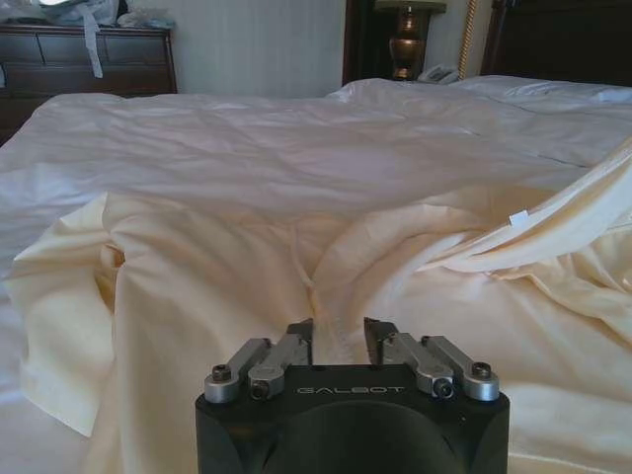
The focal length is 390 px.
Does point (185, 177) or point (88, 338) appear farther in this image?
point (185, 177)

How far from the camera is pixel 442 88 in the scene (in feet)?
5.08

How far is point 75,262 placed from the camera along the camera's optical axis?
29.1cm

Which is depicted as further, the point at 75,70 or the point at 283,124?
the point at 75,70

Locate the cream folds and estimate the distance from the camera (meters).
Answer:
(197, 286), 0.254 meters

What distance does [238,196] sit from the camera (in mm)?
545

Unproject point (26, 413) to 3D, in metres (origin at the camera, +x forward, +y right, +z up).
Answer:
(0.221, -0.167, -0.098)

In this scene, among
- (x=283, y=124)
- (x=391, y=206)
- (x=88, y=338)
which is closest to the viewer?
(x=88, y=338)

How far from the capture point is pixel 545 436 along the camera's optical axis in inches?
9.04

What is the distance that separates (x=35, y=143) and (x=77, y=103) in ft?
1.87

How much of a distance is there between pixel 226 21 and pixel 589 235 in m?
3.44

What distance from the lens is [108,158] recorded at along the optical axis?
66.7 centimetres

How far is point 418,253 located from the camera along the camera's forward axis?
0.36 m

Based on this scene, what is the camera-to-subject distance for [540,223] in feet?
1.24

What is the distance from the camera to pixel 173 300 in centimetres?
24.3

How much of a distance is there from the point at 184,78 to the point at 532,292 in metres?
3.41

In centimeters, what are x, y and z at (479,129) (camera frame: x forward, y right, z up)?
(96.0, 40.0, 28.0)

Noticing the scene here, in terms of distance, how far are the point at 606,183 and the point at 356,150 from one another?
0.47 m
